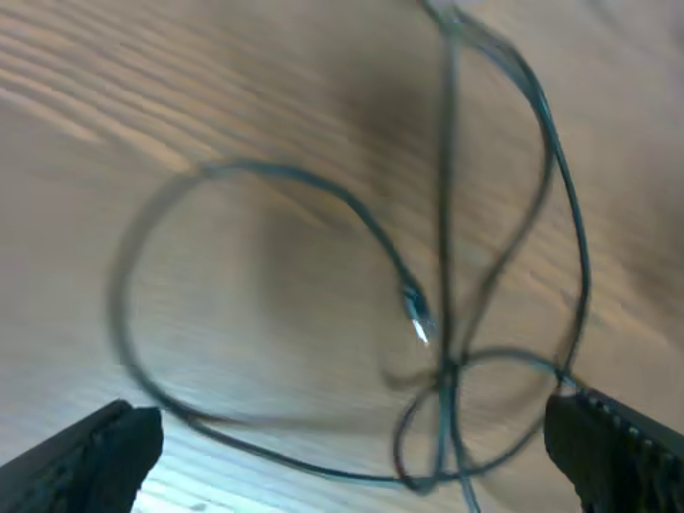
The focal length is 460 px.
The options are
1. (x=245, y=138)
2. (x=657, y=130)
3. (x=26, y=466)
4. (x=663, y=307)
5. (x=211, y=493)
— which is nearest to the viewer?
(x=26, y=466)

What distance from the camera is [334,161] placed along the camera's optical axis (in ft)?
0.949

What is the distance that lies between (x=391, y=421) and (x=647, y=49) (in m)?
0.340

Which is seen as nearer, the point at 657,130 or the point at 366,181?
the point at 366,181

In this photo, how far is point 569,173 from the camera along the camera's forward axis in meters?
0.319

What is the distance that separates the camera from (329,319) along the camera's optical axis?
0.898 feet

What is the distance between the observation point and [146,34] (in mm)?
281

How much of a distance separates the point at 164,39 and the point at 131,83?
3.5 cm

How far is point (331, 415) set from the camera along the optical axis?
0.871 feet

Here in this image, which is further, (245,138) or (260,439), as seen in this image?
(245,138)

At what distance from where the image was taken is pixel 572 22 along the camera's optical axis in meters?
0.341

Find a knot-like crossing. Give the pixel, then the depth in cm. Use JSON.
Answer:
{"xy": [451, 374], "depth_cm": 28.1}

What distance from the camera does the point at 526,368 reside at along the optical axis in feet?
0.953

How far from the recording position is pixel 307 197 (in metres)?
0.283

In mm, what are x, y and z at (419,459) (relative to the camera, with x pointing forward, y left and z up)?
(270, -46, -119)

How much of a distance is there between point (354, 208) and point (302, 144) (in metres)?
0.051

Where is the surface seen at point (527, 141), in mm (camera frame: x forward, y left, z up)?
(317, -129, 79)

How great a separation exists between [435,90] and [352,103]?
5.9 centimetres
